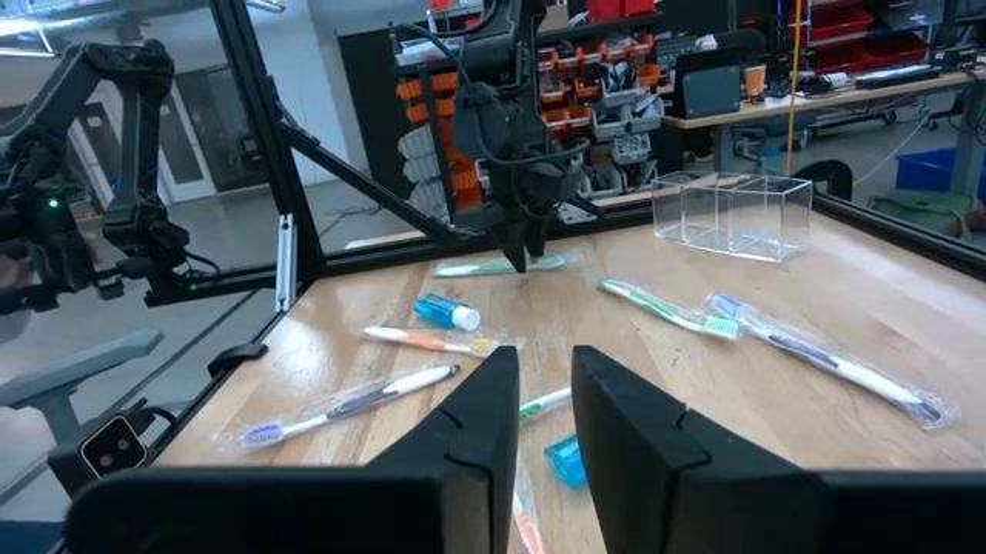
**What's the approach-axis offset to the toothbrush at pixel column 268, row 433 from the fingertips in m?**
0.232

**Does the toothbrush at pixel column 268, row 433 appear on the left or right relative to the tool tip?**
left

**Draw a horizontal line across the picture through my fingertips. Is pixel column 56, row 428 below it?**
yes

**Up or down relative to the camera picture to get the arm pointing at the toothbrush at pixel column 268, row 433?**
down

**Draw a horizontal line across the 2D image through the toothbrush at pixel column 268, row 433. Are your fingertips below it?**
no

